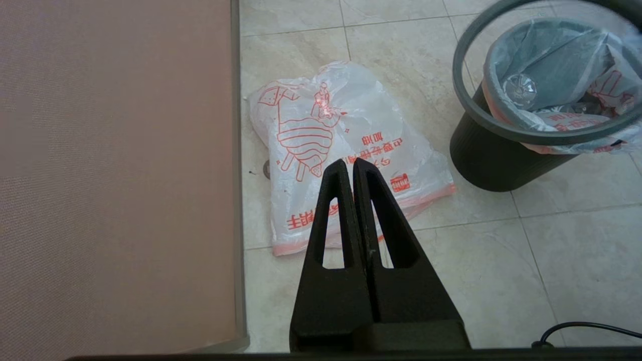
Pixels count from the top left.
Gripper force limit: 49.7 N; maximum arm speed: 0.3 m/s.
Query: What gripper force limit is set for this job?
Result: 49.7 N
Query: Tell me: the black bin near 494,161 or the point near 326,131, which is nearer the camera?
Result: the black bin
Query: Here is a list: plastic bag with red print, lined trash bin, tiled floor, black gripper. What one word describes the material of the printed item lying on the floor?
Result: Plastic
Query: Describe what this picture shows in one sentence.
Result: A black gripper points down over a white plastic bag with red printing on a light tiled floor, beside a dark lined trash bin and a large brown surface.
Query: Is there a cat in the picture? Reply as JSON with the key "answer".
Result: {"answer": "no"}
